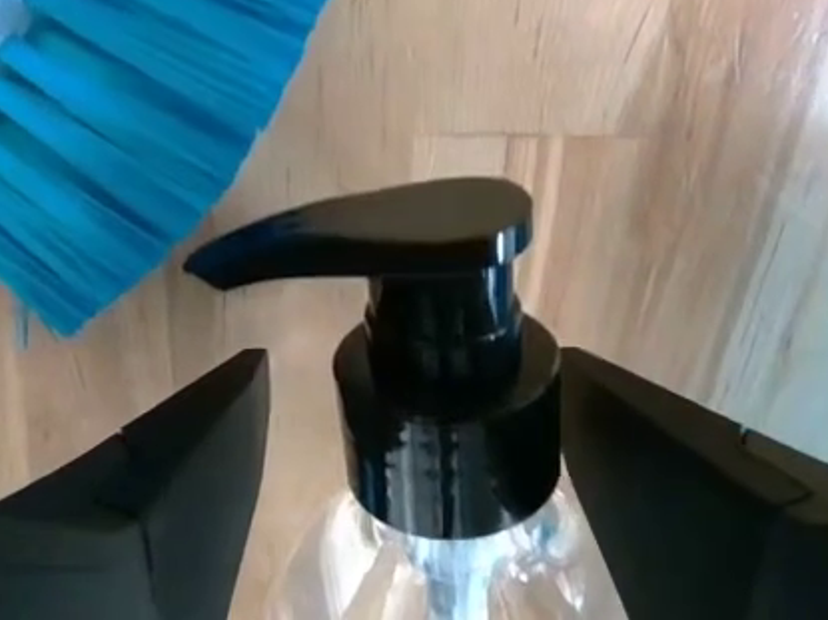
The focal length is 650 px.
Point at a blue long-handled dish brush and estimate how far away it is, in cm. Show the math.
Pixel: (88, 164)
Edges: (32, 17), (249, 144)
Apparent size = √((249 − 32)² + (144 − 17)²) = 251 px
Physical size ≈ 2.8 cm
Distance from the camera = focal length × physical size / apparent size = 650 × 2.8 / 251 = 7.3 cm
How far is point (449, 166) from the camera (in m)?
0.119
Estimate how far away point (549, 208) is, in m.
0.125
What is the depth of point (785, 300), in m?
0.145
